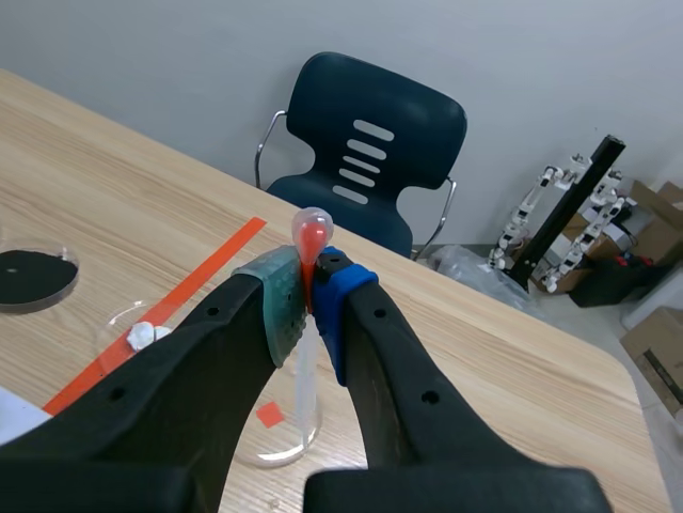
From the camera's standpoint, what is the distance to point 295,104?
1.04 m

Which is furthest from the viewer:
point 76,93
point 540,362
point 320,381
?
point 76,93

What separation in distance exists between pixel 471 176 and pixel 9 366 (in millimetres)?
1452

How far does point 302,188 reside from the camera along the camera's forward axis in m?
1.18

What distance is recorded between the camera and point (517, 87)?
1.28m

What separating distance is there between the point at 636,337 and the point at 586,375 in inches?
62.61

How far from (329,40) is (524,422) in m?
0.98

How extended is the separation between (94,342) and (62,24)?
2.901 ft

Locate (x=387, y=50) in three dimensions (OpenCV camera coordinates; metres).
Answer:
(0.106, -0.545, 1.111)

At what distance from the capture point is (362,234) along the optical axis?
3.695 ft

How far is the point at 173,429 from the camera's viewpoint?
69 millimetres

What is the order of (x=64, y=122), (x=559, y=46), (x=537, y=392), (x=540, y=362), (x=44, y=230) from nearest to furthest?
(x=44, y=230) < (x=537, y=392) < (x=540, y=362) < (x=64, y=122) < (x=559, y=46)

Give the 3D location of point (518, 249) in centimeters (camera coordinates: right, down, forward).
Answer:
(74.9, -2.2, 183.6)

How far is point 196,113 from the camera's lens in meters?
1.11

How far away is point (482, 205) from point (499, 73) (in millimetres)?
566

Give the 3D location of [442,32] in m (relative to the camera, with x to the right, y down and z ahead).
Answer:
(0.252, -0.593, 1.109)

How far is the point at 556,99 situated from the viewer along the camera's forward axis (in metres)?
1.34

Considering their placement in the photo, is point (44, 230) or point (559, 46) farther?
point (559, 46)

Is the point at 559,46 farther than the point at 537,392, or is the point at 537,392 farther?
the point at 559,46

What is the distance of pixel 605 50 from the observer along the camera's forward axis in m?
1.24

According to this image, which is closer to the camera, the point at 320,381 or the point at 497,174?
the point at 320,381

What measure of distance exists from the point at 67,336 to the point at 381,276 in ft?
1.14

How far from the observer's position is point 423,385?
0.07 meters
